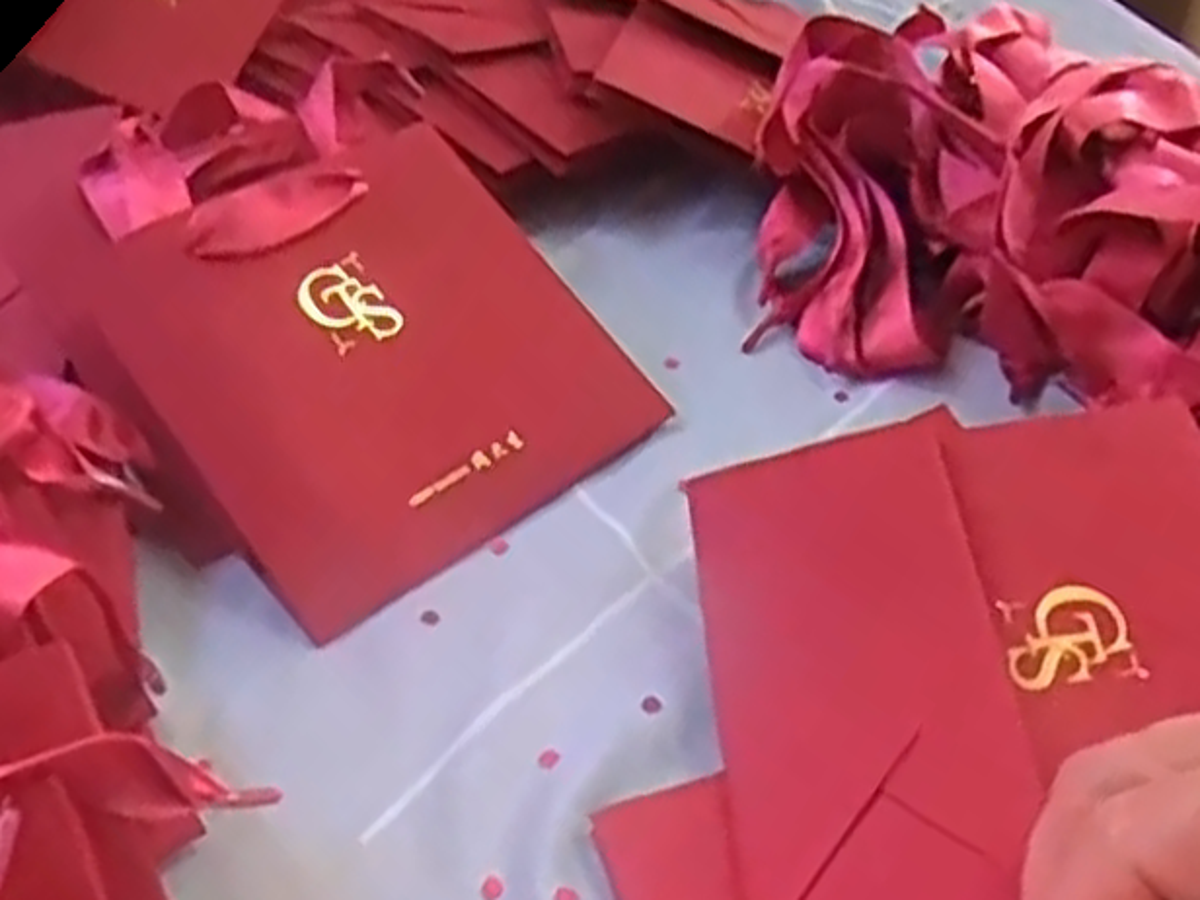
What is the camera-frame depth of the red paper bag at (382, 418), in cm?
40.9
